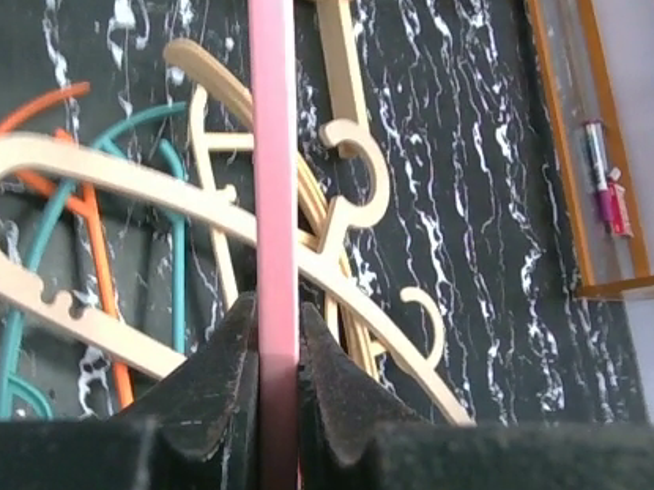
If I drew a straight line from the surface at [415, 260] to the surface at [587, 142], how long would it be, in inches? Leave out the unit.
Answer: 17.0
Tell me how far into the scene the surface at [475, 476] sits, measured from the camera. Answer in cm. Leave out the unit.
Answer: 3.3
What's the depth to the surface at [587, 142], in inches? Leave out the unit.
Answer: 32.7
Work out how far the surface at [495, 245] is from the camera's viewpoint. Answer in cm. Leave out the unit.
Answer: 62.2
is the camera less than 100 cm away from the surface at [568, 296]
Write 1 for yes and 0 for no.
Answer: 1
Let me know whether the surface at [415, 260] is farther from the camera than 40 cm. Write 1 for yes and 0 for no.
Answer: 1
